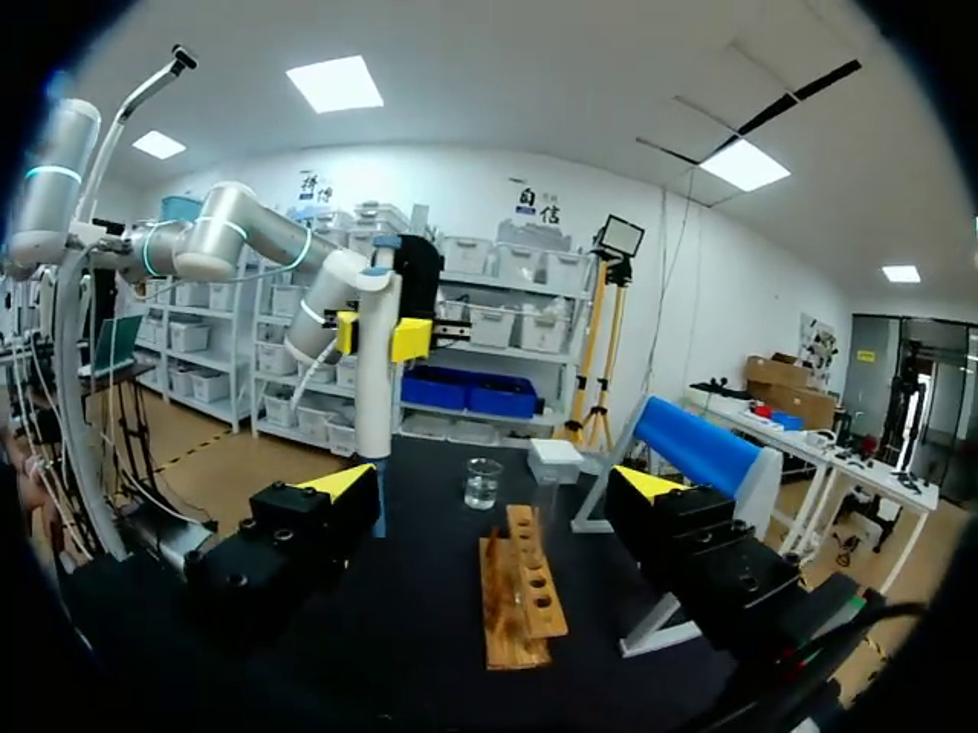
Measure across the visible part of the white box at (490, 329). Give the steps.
Physical span ≈ 22.9 cm
Endpoints: (489, 346), (493, 308)
Apparent span = √((493 - 489)² + (346 - 308)²) = 38 px
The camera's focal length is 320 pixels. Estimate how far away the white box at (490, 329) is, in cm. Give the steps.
Distance = focal length · physical span / apparent span = 320 · 22.9 / 38 = 192.8 cm
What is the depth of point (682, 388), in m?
2.657
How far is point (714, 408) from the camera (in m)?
1.897
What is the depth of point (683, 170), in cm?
203.3
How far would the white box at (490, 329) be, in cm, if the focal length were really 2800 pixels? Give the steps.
Distance = focal length · physical span / apparent span = 2800 · 22.9 / 38 = 1687.4 cm
